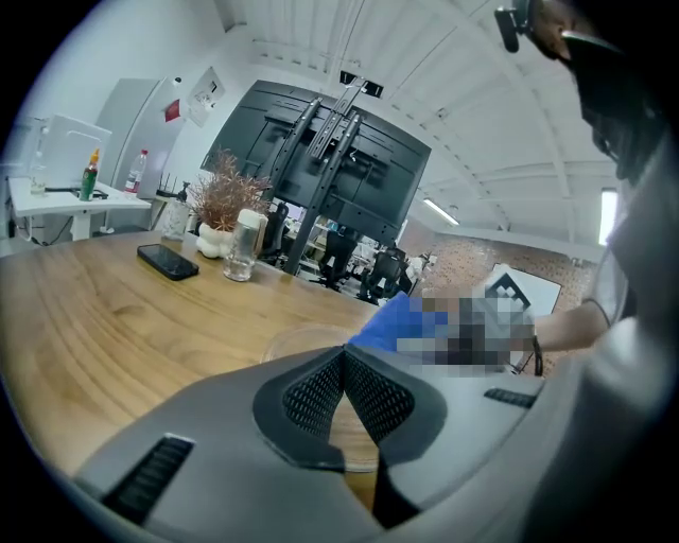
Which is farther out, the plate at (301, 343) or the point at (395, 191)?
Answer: That's the point at (395, 191).
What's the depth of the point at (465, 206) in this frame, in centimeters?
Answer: Approximately 316.1 cm.
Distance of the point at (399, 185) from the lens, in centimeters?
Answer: I'd estimate 78.9 cm.
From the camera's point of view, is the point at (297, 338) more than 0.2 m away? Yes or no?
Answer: Yes
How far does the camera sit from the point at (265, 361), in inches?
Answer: The point at (265, 361) sits about 6.9 in away.
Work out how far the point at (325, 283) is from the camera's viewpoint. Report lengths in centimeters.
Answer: 271.9 cm, roughly.
